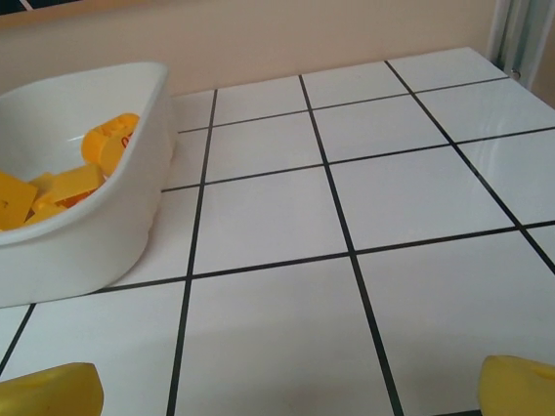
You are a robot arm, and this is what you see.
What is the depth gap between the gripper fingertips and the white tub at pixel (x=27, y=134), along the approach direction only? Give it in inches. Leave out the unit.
11.7

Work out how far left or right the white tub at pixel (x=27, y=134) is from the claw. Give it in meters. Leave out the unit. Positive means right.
-0.239

